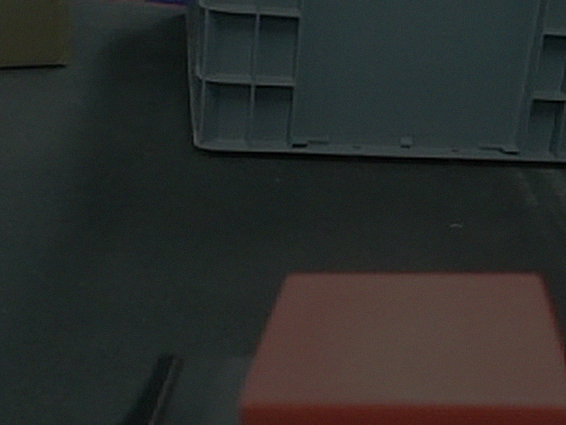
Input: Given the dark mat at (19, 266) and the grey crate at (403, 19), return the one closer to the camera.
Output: dark mat
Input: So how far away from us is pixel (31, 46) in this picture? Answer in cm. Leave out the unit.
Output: 105.1
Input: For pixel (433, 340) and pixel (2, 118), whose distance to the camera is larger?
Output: pixel (2, 118)
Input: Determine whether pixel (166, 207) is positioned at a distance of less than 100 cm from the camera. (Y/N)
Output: Y
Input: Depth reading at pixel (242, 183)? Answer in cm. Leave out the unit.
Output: 81.5
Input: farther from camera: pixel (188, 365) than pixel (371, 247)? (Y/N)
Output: N
